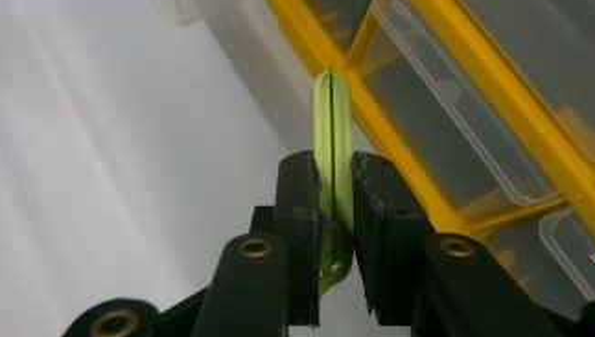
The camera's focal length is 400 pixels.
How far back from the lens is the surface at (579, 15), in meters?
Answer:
The depth is 0.125 meters.
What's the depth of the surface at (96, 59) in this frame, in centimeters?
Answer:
26.3 centimeters.
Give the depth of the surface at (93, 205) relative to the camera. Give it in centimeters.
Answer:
The depth is 23.3 centimeters.
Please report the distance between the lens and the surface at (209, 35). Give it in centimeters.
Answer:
The camera is 28.0 centimeters from the surface at (209, 35).
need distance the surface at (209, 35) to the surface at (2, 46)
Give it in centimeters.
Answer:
Looks like 13.2 centimeters.
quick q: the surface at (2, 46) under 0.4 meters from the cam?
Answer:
Yes
